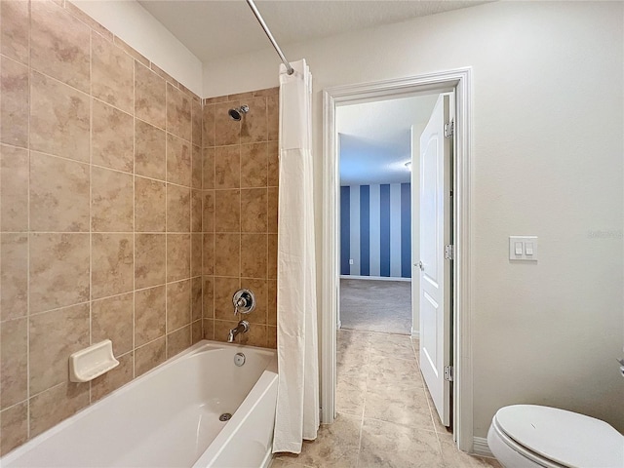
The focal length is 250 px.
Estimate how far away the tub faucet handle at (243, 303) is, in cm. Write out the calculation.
Edges: (243, 288), (243, 314)
Actual size ≈ 17.4 cm
Size in pixels = 314 − 288 = 26 px
Distance from the camera = focal length × actual size ÷ size in pixels = 250 × 17.4 ÷ 26 = 167.3 cm
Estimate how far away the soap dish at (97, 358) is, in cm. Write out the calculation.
Edges: (69, 380), (117, 359)
Actual size ≈ 23.0 cm
Size in pixels = √((117 − 69)² + (380 − 359)²) = 52 px
Distance from the camera = focal length × actual size ÷ size in pixels = 250 × 23.0 ÷ 52 = 110.6 cm
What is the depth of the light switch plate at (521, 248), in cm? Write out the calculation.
Edges: (509, 248), (537, 248)
Actual size ≈ 14.8 cm
Size in pixels = 537 − 509 = 28 px
Distance from the camera = focal length × actual size ÷ size in pixels = 250 × 14.8 ÷ 28 = 132.1 cm
